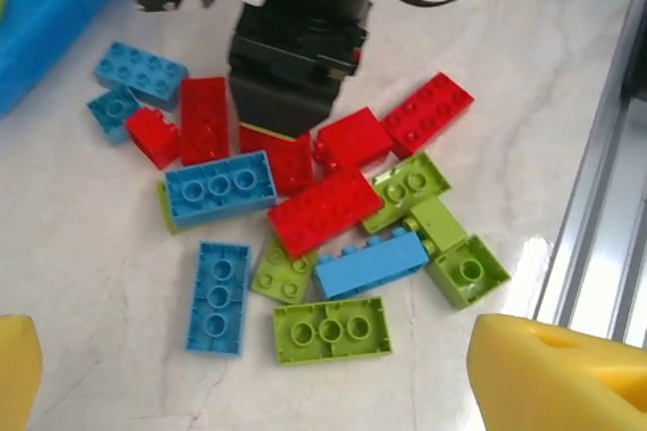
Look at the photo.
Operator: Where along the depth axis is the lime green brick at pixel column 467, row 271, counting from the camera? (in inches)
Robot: About 12.3in
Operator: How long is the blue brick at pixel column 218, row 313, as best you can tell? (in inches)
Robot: About 2.5in
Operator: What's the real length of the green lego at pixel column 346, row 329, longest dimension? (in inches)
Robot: About 2.5in
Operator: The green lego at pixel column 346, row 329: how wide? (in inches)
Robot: About 1.2in
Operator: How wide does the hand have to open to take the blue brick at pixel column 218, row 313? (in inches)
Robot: About 1.2in
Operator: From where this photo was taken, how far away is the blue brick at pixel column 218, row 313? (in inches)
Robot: About 11.7in
